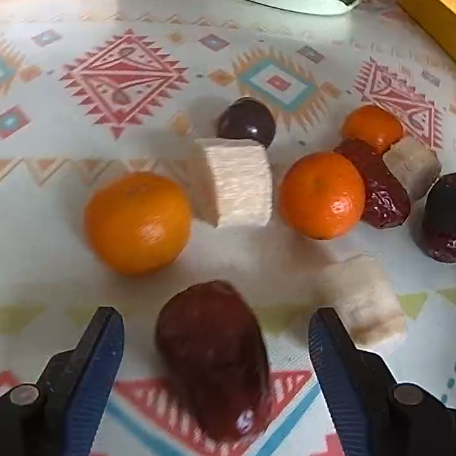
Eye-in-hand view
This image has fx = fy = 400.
In pixel coordinates, is x of the orange near (137, 220) minus x of the dark round fruit near (245, 120) negative or positive?
Answer:
negative
If a divider were set up midway between the orange near (137, 220) and the dark round fruit near (245, 120), which compartment would the orange near (137, 220) end up in, from the camera's view: right or left?
Answer:
left
